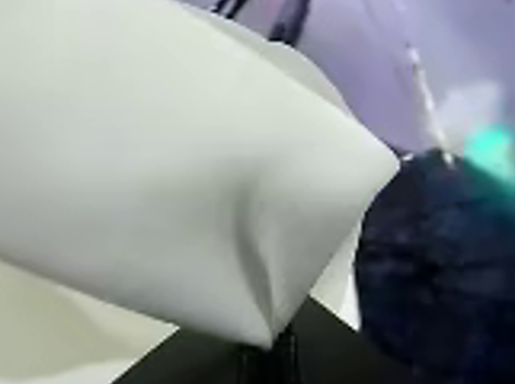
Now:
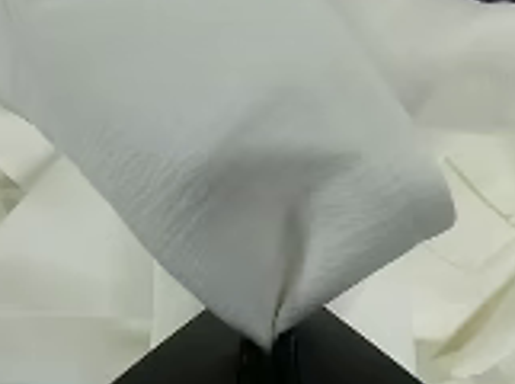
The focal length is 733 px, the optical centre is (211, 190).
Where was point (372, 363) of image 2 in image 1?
on the gripper
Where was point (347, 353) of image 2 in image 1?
on the gripper
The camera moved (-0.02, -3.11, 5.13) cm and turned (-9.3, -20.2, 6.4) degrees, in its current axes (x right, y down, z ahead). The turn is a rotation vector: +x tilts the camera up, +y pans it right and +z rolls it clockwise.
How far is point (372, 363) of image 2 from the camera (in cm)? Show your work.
Same point in image 1: it moves with the camera, so can't triangulate
Depth by eye ≈ 12.6 cm
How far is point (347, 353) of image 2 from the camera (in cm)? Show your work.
Same point in image 1: it moves with the camera, so can't triangulate
Depth by eye ≈ 12.9 cm
